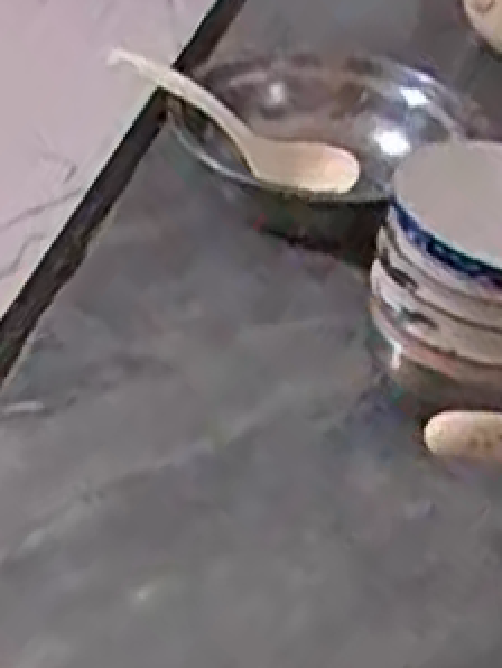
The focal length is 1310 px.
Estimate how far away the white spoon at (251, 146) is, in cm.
84.0
